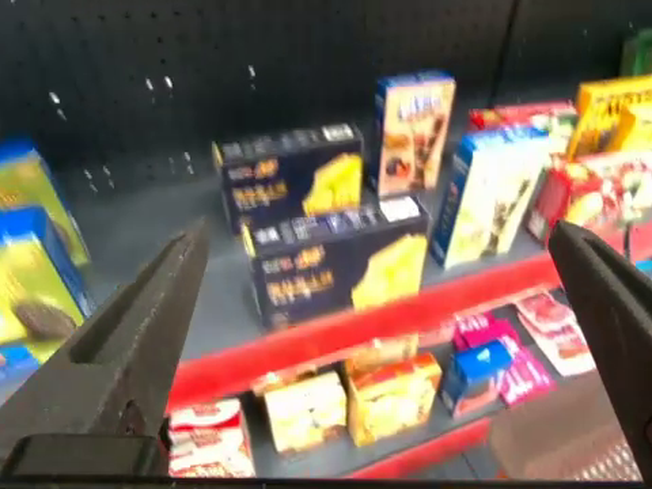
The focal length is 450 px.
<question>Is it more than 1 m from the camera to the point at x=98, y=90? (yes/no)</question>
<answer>no</answer>
